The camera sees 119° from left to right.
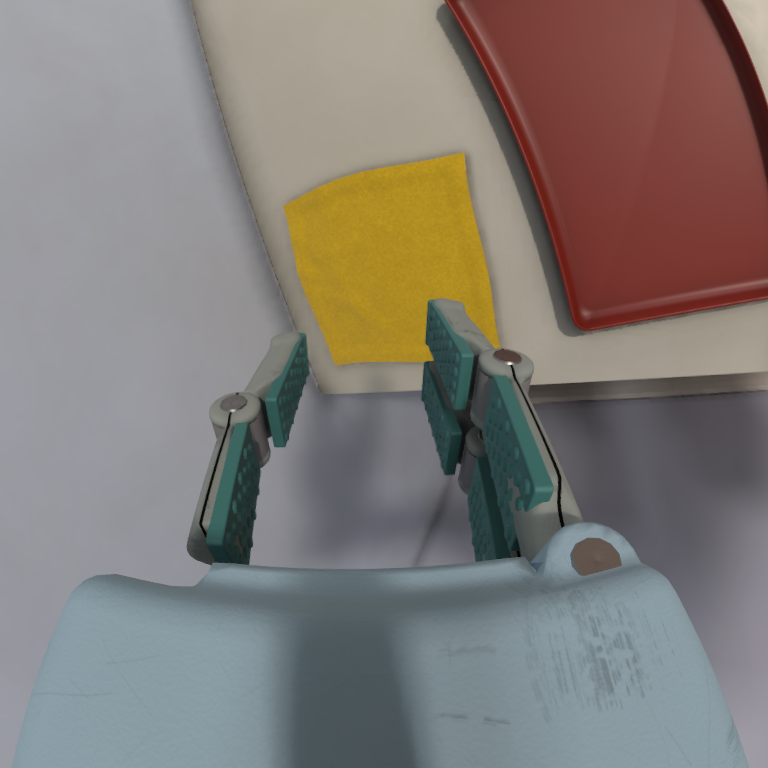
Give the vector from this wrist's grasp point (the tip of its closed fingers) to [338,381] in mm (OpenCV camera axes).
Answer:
(-47, 1, 304)

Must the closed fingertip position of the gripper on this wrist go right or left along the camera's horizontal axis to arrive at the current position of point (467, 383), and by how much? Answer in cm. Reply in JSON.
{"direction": "right", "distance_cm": 2.9}

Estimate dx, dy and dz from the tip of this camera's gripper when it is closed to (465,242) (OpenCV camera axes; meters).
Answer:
(0.075, -0.115, 0.159)

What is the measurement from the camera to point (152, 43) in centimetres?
20.7

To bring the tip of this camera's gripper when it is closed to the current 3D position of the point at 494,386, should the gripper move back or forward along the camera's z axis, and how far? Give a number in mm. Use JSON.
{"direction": "back", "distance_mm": 47}

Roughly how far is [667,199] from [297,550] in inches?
19.99

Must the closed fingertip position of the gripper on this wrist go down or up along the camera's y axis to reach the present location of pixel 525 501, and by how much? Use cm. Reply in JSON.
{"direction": "down", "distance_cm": 2.3}

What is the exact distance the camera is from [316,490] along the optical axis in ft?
1.445

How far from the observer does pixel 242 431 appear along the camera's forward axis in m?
0.086

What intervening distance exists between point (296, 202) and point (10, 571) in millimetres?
398

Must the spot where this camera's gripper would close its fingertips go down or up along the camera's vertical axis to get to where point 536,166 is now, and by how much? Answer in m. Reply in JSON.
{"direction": "up", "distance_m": 0.163}

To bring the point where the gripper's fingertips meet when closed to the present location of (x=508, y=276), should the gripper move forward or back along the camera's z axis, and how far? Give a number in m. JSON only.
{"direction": "forward", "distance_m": 0.164}

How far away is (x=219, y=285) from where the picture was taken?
325mm

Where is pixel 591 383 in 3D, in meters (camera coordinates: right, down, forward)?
(0.651, -0.002, 1.034)

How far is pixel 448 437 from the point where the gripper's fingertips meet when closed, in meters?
0.038

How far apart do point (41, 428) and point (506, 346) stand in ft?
1.266

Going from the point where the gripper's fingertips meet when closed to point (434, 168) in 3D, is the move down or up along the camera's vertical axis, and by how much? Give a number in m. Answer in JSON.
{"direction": "up", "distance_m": 0.173}

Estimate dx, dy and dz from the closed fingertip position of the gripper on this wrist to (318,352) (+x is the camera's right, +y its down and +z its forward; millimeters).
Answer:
(-70, -33, 293)

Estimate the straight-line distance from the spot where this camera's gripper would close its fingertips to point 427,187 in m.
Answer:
0.222

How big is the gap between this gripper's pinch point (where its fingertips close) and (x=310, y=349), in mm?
308
